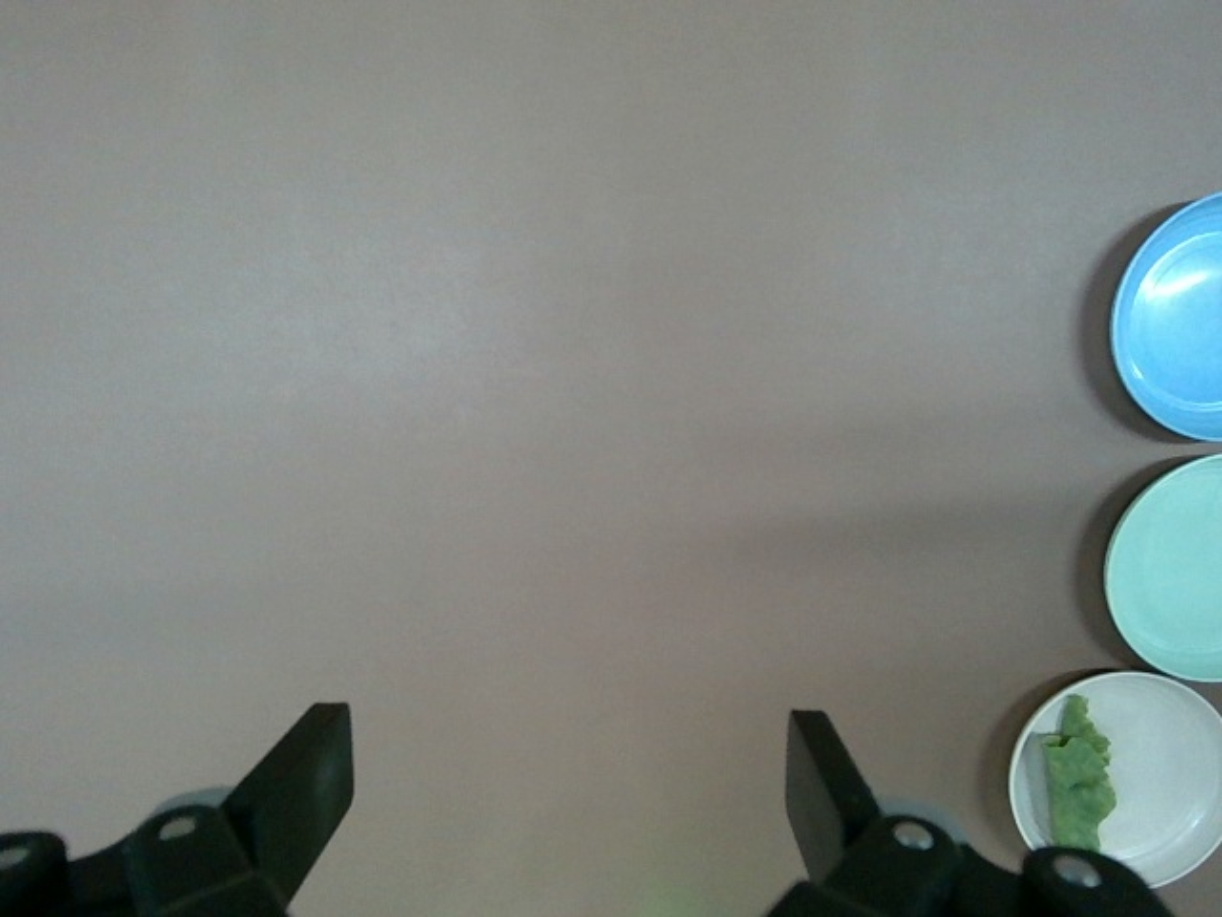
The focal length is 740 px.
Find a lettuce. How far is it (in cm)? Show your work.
Location: (1079, 774)
Edge pixels: (1045, 778), (1108, 770)
Apparent size = √((1108 - 1045)² + (778 - 770)²) = 64 px
Actual size ≈ 5.3 cm
Depth = focal length × actual size / apparent size = 740 × 5.3 / 64 = 61.3 cm
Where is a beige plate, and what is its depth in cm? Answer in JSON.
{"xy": [1163, 767], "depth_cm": 65.1}
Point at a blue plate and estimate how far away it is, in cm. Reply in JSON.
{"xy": [1179, 314], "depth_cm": 59.7}
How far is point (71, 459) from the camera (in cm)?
62.7
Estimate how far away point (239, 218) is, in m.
0.599
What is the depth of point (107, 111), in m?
0.587
